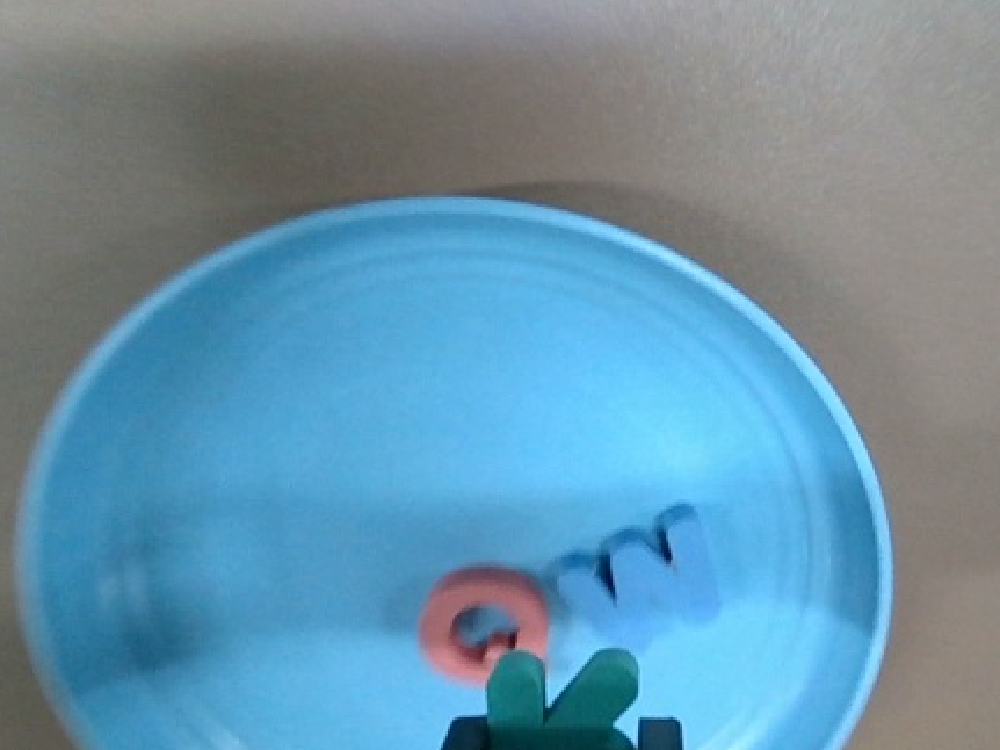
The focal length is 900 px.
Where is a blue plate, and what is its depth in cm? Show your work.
Position in the image: (390, 395)
Edge pixels: (18, 569), (876, 478)
Size in pixels = sqrt((876 - 18)**2 + (569 - 478)**2) = 863 px
Real size ~ 19.0 cm
Distance from the camera = focal length * real size / size in pixels = 900 * 19.0 / 863 = 19.8 cm
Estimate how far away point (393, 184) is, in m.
0.194
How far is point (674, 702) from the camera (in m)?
0.241
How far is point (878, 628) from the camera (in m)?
0.212
